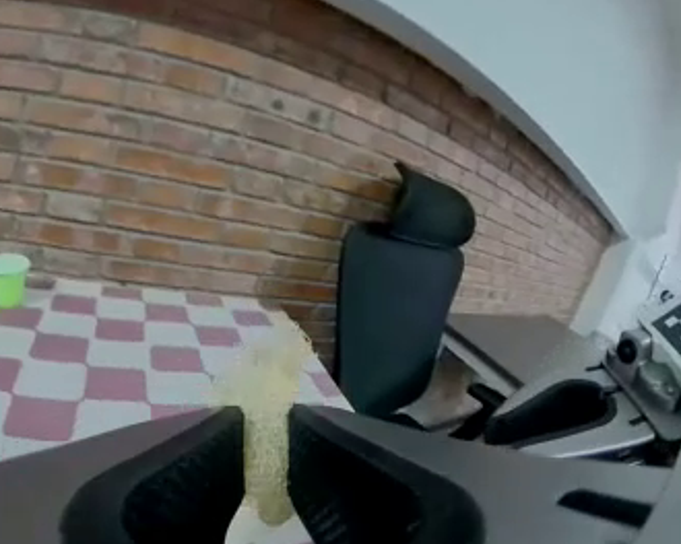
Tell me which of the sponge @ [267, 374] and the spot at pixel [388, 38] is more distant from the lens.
The spot at pixel [388, 38].
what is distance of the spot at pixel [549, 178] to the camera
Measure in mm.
1273 millimeters.
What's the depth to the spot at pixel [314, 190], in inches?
28 inches.
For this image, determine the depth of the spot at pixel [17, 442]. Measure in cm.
20 centimeters.
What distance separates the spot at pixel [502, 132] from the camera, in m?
0.99 meters.
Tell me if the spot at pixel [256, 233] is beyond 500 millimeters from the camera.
Yes.
